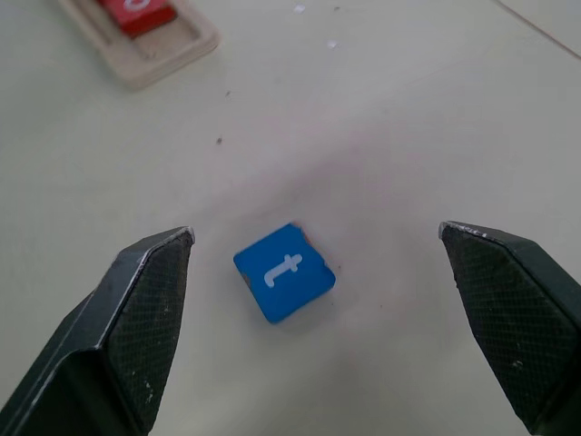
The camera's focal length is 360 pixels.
<question>From the camera, how far is the spot at pixel (x=13, y=261)?</question>
<answer>15.7 cm</answer>
<question>How far would I have to move to get from the spot at pixel (x=180, y=201) to the spot at pixel (x=312, y=175) in a straight line?</question>
<answer>6.3 cm</answer>
<question>If I drew a straight line from the spot at pixel (x=322, y=331) to the spot at pixel (x=172, y=69), how long would it be?</question>
<answer>16.4 cm</answer>
<question>Checking: how far is the spot at pixel (x=322, y=331) from my camera right now?</question>
<answer>13.6 cm</answer>
<question>Work out how far the spot at pixel (x=92, y=53) is from the camera's viewpoint.</question>
<answer>21.0 cm</answer>
<question>How far is the spot at pixel (x=172, y=69) from where the picture was taken?</question>
<answer>20.2 cm</answer>
<question>Find the distance between the spot at pixel (x=106, y=66) and the spot at pixel (x=92, y=53).</question>
<answer>1.6 cm</answer>
